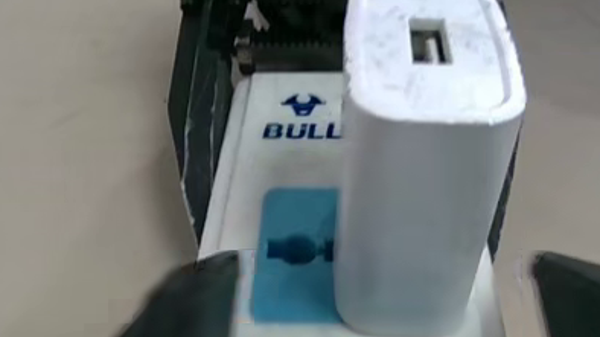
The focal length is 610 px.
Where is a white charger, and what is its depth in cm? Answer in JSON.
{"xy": [434, 81], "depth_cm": 7.6}
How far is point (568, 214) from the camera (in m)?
0.171
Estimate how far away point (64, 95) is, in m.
0.208
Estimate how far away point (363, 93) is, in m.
0.074
